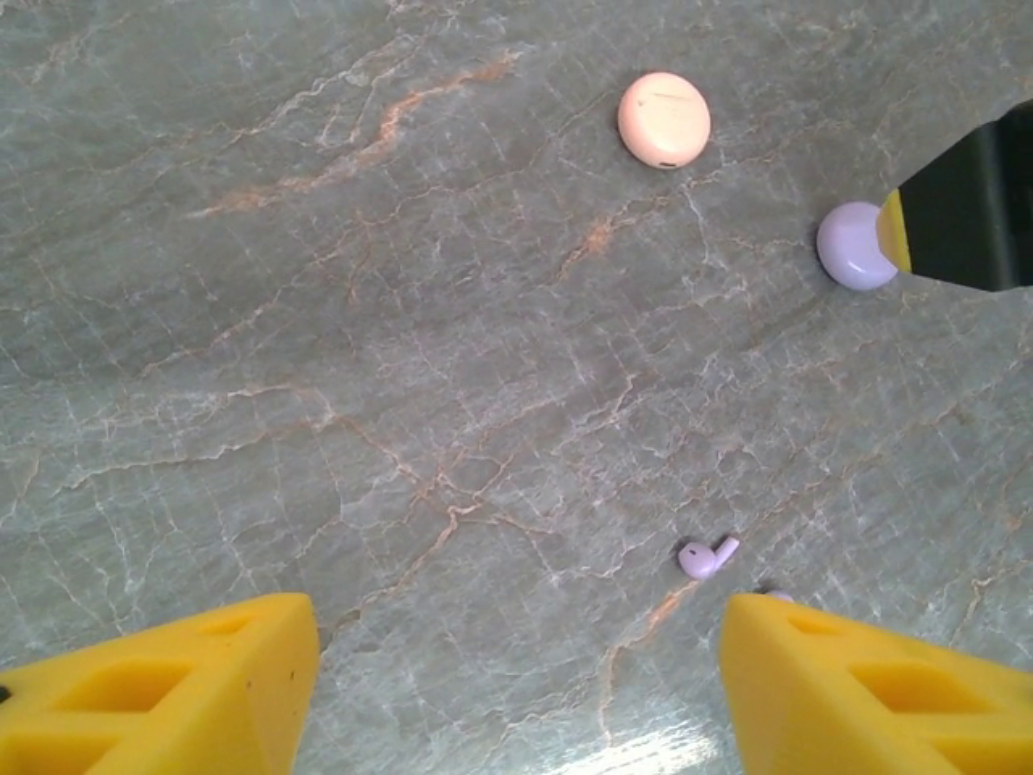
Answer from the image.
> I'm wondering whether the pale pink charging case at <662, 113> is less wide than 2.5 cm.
nope
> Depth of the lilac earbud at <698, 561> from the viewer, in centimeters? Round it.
29 cm
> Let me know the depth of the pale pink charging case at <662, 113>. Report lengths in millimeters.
318 mm
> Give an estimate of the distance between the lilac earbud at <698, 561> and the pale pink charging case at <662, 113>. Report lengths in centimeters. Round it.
22 cm
